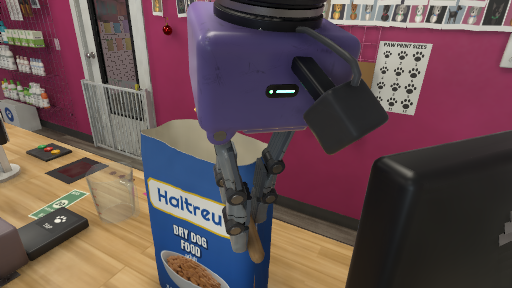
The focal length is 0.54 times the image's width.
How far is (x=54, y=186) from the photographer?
983 mm

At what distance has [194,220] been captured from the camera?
479 mm

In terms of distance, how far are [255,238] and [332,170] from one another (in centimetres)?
180.9

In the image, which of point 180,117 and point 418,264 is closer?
point 418,264

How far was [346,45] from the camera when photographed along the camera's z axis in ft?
0.489

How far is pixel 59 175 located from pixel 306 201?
160.7 centimetres

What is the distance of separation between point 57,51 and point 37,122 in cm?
112.9

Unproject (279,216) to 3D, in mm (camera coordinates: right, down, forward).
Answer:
(180, 554, 2168)

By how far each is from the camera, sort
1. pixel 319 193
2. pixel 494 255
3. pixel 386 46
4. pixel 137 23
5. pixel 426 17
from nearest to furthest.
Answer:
pixel 494 255, pixel 426 17, pixel 386 46, pixel 319 193, pixel 137 23

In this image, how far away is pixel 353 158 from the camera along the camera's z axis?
186.9cm

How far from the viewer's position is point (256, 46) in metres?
0.136

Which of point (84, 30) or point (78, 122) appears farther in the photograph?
point (78, 122)

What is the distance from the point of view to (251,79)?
0.145 meters

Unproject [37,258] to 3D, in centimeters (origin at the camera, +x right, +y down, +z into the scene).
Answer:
(-53.4, 28.0, 69.3)

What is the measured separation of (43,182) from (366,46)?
5.432 ft

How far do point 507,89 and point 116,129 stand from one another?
3050 mm

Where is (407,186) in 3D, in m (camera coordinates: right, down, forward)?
(0.079, 0.022, 0.147)

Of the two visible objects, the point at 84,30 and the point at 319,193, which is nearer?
the point at 319,193

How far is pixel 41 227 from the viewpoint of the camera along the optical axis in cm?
74.9

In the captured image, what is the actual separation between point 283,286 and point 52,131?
13.048ft

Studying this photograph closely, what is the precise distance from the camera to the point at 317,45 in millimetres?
145

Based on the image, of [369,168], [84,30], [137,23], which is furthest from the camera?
[84,30]

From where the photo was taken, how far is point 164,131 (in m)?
0.555
